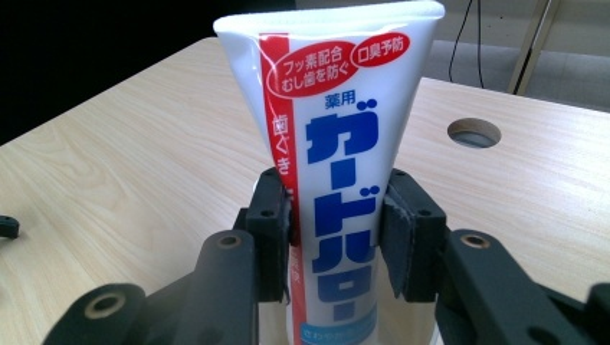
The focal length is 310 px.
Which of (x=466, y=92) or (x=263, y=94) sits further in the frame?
(x=466, y=92)

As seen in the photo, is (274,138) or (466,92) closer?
(274,138)

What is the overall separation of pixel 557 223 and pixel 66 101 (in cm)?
100.9

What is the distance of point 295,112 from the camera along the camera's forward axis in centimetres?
7.6

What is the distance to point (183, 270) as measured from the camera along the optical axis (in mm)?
258

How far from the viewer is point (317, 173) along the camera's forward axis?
8.3 cm

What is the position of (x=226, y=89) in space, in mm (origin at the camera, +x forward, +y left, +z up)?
(472, 117, 126)

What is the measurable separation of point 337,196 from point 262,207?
0.070 ft

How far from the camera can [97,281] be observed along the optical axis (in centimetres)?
26.5

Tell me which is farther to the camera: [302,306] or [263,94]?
[302,306]

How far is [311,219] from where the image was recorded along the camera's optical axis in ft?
0.292

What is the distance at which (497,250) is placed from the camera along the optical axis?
2.62 inches

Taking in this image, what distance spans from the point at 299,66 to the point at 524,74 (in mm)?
1612

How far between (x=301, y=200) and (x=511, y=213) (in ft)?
0.771

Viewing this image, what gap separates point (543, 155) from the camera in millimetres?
285

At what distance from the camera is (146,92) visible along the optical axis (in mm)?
508

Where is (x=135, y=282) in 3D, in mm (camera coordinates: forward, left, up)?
(258, 139, -91)

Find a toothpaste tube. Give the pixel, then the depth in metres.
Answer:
(338, 144), 0.081 metres
